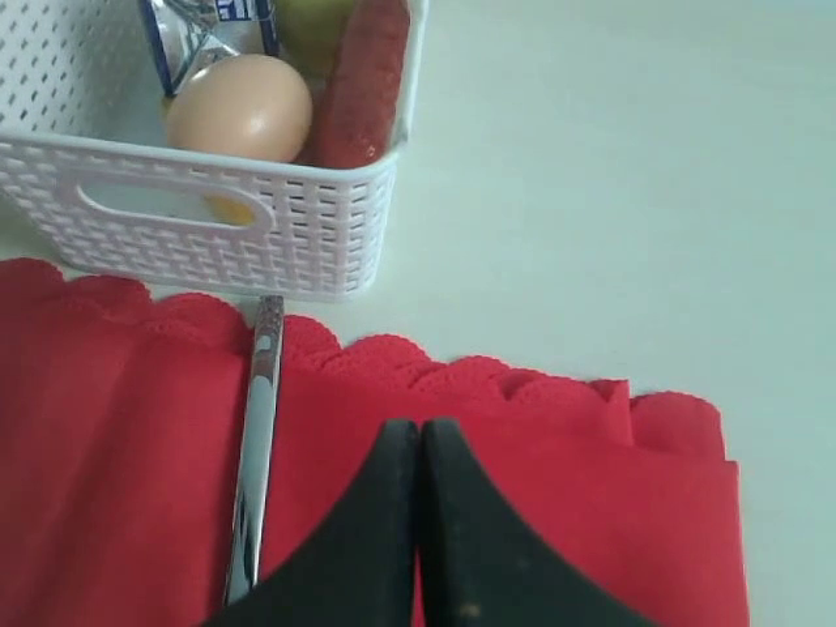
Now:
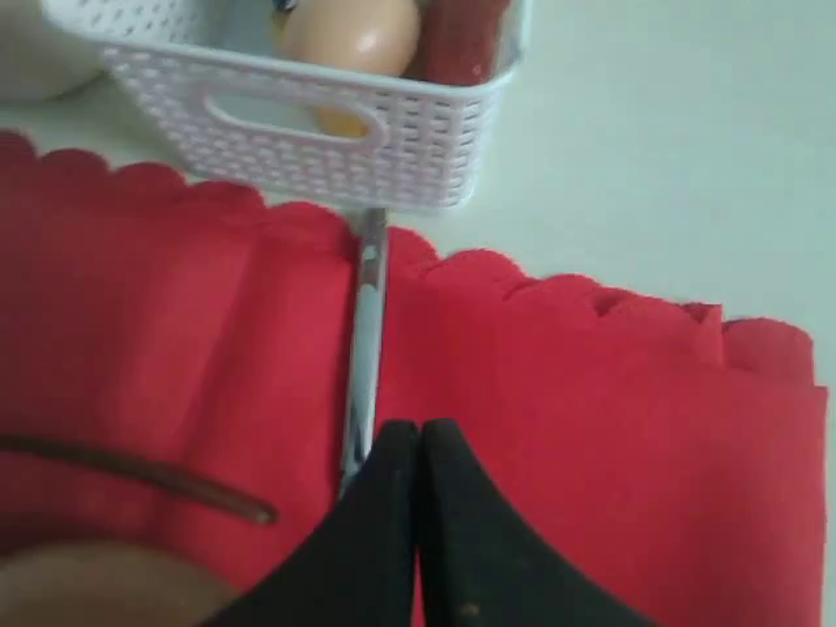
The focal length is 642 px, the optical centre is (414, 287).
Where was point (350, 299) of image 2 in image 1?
[241, 397]
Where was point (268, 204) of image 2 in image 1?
[154, 297]
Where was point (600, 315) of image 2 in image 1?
[508, 398]
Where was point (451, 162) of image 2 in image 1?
[345, 246]
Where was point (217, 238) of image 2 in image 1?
[94, 336]
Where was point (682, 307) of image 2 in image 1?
[589, 385]
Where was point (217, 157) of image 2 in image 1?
[96, 249]
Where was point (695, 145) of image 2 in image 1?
[590, 226]
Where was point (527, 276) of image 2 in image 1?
[432, 360]
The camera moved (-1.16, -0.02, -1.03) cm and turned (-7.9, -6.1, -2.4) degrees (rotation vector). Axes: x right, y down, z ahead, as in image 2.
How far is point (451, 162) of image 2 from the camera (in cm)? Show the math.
Match in image 1: (345, 246)
Lens distortion: small
Corrected for the turn = (345, 246) rotated by (7.9, 6.1, 2.4) degrees = (417, 155)
Parallax in x = 417 - 451 = -34 px
Pixels from centre = 417 - 414 = 3 px
Depth = (focal length · move right - pixels from centre · move ahead) / parallax = (642 · (-1.16) - 3 · (-1.03)) / (-34) = (-744.72 - (-3.09)) / (-34) = -741.63 / (-34) = 21.8 cm
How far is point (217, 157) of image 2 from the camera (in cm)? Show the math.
Match in image 1: (96, 249)
Lens distortion: small
Corrected for the turn = (96, 249) rotated by (7.9, 6.1, 2.4) degrees = (176, 151)
Parallax in x = 176 - 217 = -41 px
Pixels from centre = 176 - 414 = -238 px
Depth = (focal length · move right - pixels from centre · move ahead) / parallax = (642 · (-1.16) - (-238) · (-1.03)) / (-41) = (-744.72 - 245.14) / (-41) = -989.86 / (-41) = 24.1 cm
